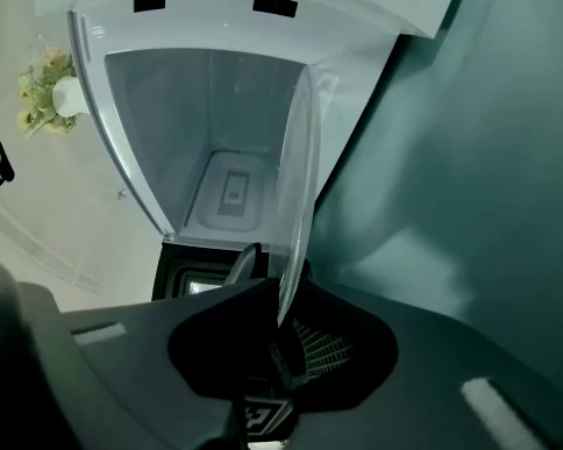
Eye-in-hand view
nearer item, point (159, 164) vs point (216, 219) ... Point (159, 164)
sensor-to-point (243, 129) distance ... 37.4 cm
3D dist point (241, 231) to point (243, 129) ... 24.3 cm
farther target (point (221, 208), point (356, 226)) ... Point (221, 208)
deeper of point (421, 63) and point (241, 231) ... Point (241, 231)
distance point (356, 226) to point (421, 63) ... 12.9 cm
